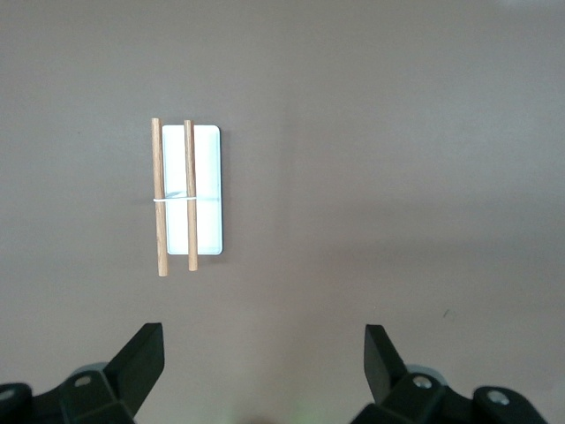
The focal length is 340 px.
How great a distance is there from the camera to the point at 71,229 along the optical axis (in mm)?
648

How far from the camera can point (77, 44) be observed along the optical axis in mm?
601

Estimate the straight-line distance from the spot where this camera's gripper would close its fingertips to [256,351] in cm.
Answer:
56.7

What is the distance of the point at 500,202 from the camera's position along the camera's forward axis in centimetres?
65.2

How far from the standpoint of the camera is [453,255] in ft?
2.18

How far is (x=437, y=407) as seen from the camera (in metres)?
0.10

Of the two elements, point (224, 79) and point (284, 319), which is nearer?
point (224, 79)

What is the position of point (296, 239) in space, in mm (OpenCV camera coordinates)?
(21, 46, 657)

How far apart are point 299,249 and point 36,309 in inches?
20.97

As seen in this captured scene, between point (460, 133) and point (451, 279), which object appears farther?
point (451, 279)

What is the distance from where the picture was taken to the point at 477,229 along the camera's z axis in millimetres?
658

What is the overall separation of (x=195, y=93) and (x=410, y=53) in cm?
39.2

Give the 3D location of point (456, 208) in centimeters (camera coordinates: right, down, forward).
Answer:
(32.9, -1.3, 65.2)

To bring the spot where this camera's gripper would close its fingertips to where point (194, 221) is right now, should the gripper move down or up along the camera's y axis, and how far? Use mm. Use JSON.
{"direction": "up", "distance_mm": 53}

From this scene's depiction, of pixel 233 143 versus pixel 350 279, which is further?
pixel 350 279

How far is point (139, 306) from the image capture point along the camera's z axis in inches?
26.45

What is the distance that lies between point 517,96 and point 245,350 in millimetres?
708

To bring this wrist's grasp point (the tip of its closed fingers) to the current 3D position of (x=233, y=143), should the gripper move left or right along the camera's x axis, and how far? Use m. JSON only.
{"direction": "left", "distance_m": 0.085}

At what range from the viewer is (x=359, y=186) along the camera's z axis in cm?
64.4

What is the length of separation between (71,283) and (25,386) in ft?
2.11

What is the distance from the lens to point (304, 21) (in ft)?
1.97

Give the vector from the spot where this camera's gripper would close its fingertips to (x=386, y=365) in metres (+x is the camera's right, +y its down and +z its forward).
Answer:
(0.045, -0.011, -0.047)

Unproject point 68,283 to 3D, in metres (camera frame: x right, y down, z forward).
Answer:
(-0.424, 0.133, 0.663)

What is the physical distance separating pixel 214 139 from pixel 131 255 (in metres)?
0.28

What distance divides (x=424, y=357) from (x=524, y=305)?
8.91 inches
